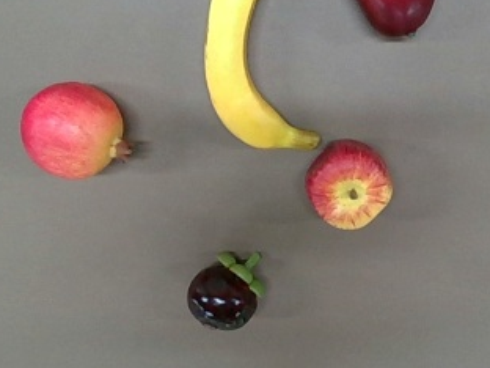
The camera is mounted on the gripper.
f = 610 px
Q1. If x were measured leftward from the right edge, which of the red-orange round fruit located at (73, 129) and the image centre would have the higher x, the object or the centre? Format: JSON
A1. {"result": "the object"}

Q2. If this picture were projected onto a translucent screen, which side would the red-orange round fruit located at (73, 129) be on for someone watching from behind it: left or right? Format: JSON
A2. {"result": "right"}

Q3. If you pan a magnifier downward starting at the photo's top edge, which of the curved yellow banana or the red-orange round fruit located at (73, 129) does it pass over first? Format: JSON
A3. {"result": "the curved yellow banana"}

